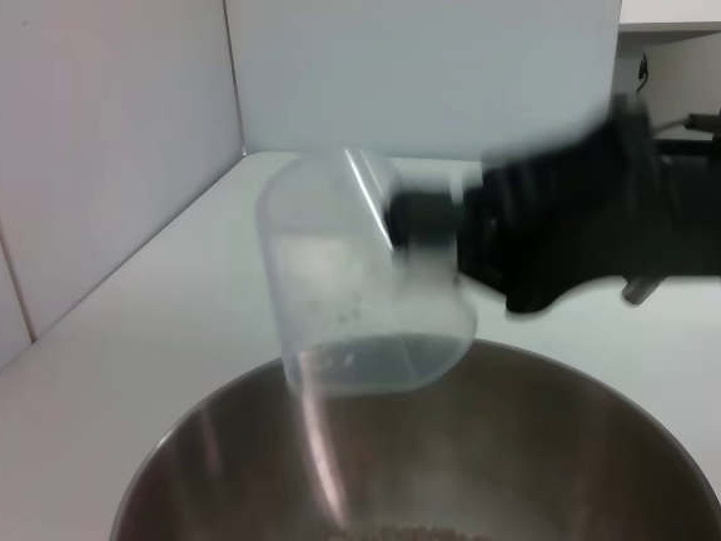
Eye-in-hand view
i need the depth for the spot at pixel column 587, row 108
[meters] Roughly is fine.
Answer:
Along the camera's viewing axis, the spot at pixel column 587, row 108 is 0.79 meters out.
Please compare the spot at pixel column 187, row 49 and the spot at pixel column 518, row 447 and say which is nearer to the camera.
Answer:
The spot at pixel column 187, row 49 and the spot at pixel column 518, row 447 differ in depth, and the closer of them is the spot at pixel column 518, row 447.
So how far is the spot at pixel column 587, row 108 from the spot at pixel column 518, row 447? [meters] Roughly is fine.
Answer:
The straight-line distance between the spot at pixel column 587, row 108 and the spot at pixel column 518, row 447 is 0.51 meters.
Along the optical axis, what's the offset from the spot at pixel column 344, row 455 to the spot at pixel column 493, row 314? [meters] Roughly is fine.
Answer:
The extra depth of the spot at pixel column 493, row 314 over the spot at pixel column 344, row 455 is 0.18 meters.
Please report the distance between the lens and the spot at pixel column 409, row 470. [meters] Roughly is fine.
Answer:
The spot at pixel column 409, row 470 is at a depth of 0.39 meters.
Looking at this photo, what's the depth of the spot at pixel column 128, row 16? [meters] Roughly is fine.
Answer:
From where the picture was taken, the spot at pixel column 128, row 16 is about 0.65 meters away.
